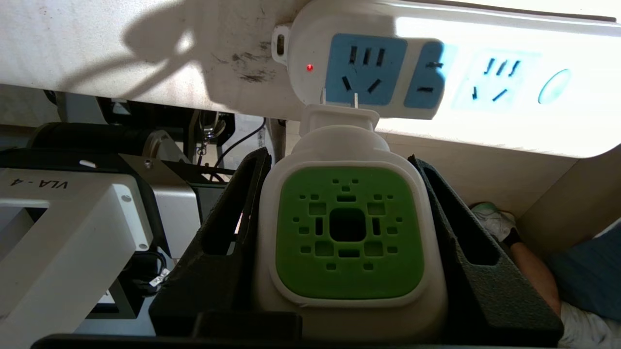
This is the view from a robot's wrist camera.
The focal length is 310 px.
Q1. How far back from the white power strip at (310, 28) is the spot at (13, 174) along the optical axis? Roughly is fine.
A1. 20cm

Q2. Give the 3D distance separating the spot at (236, 182) and the white power strip at (310, 28). Roughly is fine.
A2. 9cm

Q3. Would the spot at (236, 182) be farther from the viewpoint than the spot at (250, 27)? Yes or no?
A3. No

Q4. camera-to-spot at (480, 37) minus camera-to-spot at (210, 278)? Roughly is fine.
A4. 8cm

